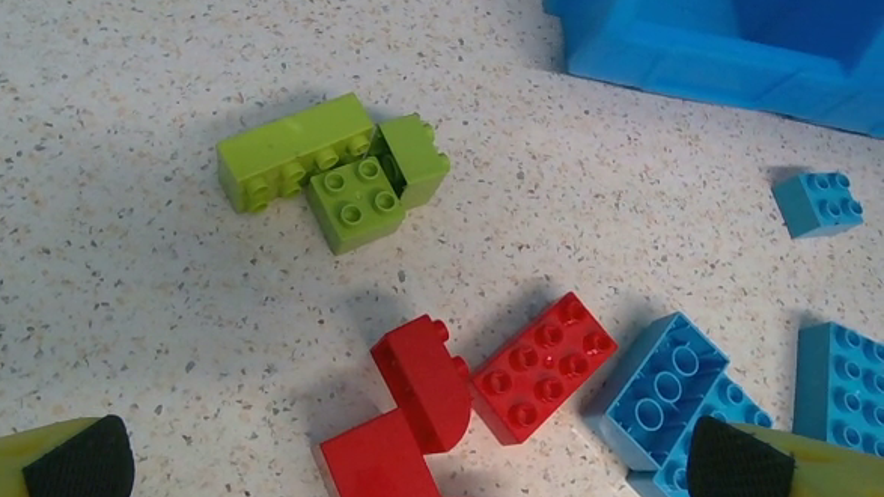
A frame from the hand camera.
**Question:** If every pixel's x were replaced by width minus x, which side would the blue brick at pixel (818, 207) land on, left or right?
**Answer:** left

**Question:** If the long green brick at pixel (267, 161) is nudged a bit to the right in the camera view, does the horizontal gap between it and the blue brick at pixel (818, 207) shrink?
**Answer:** yes

